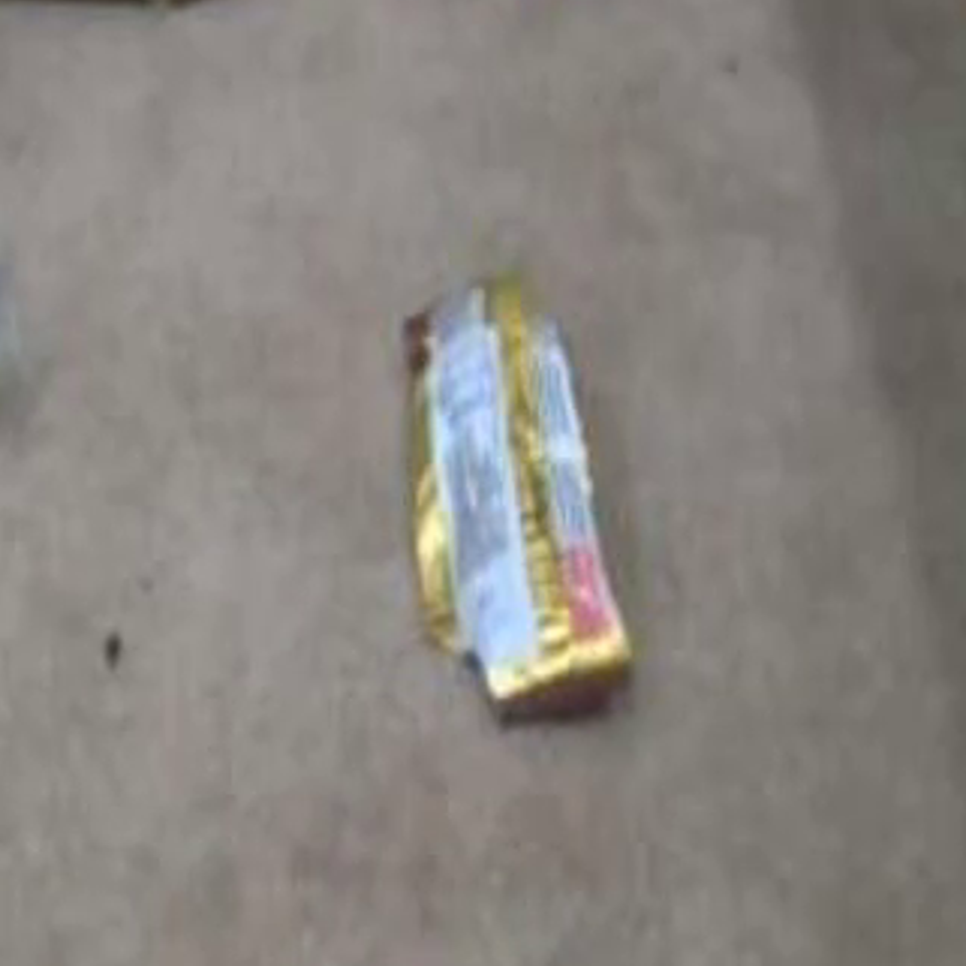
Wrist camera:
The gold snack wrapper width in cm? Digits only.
7.1
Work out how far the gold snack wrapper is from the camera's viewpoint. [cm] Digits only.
56.3
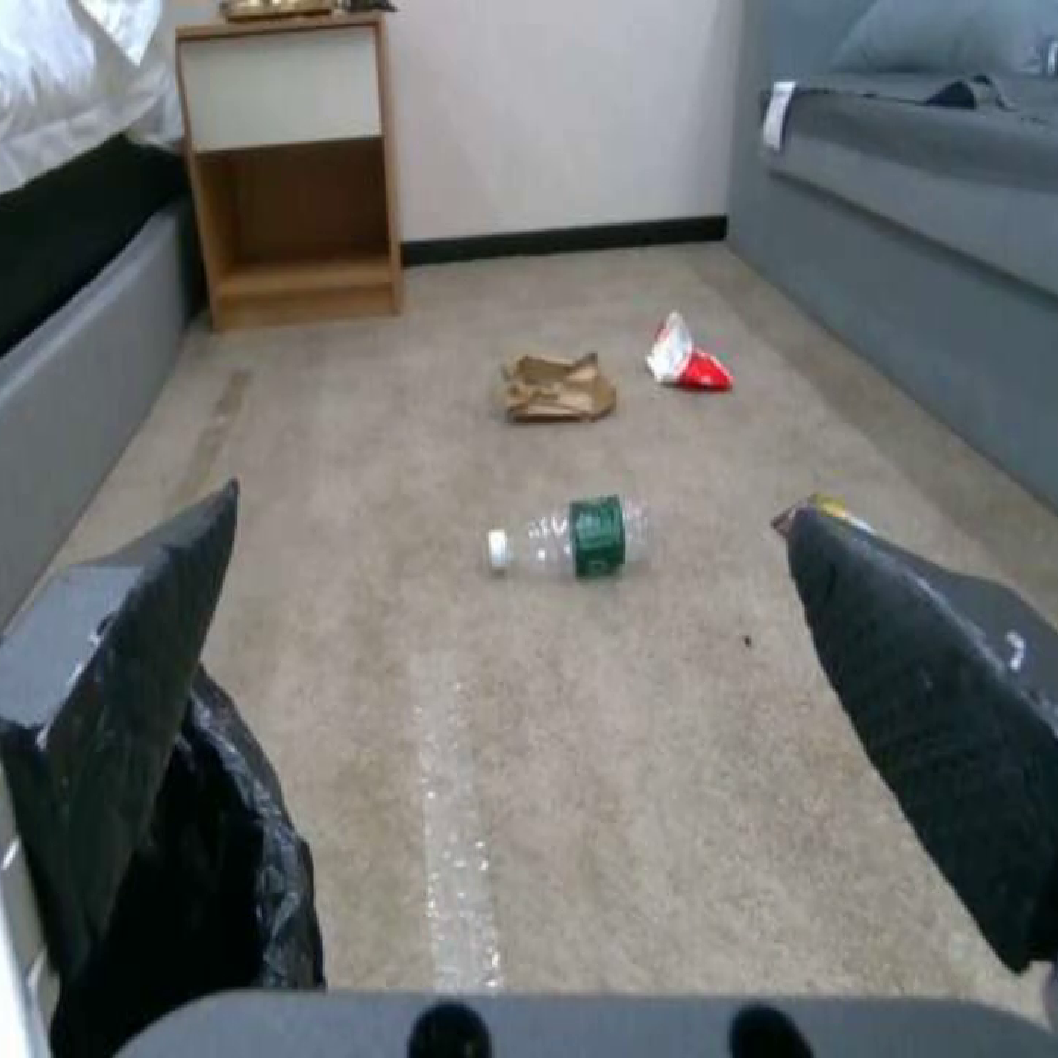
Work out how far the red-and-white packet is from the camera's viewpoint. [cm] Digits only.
117.5
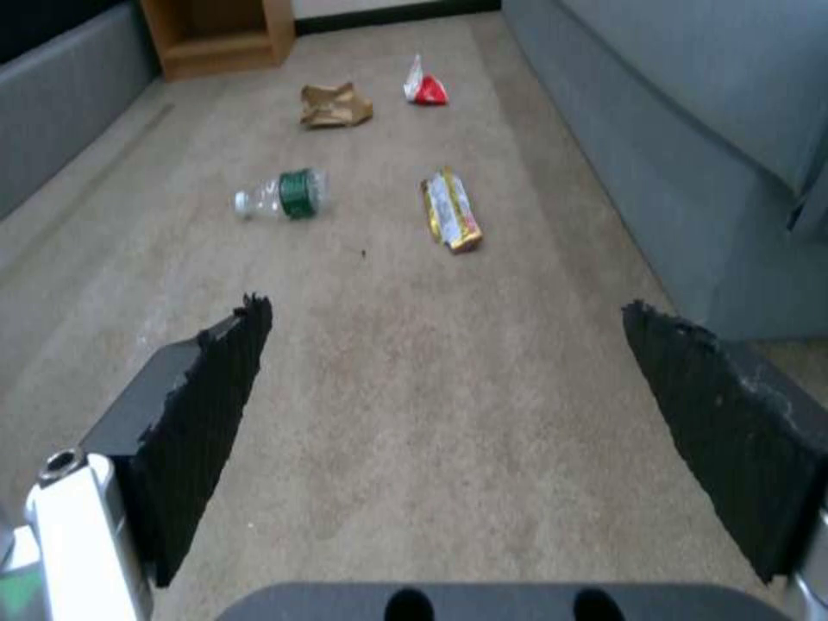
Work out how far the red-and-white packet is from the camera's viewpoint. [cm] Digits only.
108.2
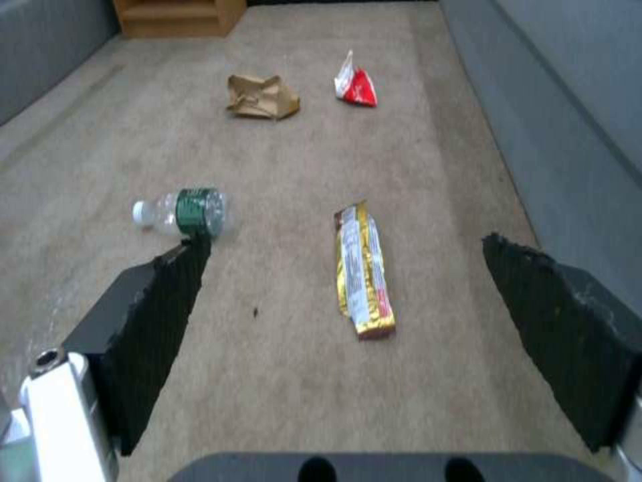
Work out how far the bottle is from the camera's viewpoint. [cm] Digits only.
52.4
